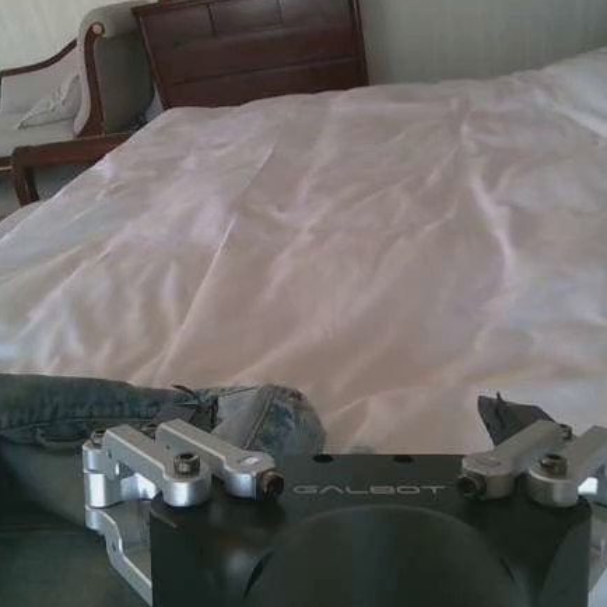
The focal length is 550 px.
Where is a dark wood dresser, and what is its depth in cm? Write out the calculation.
Pixel: (279, 35)
Endpoints: (149, 54), (359, 24)
Span in the image = √((359 − 149)² + (54 − 24)²) = 212 px
True span ≈ 112.5 cm
Depth = focal length × true span / span in the image = 550 × 112.5 / 212 = 291.9 cm
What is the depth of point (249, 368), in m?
0.54
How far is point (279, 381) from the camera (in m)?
0.52
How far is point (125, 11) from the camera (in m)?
2.76
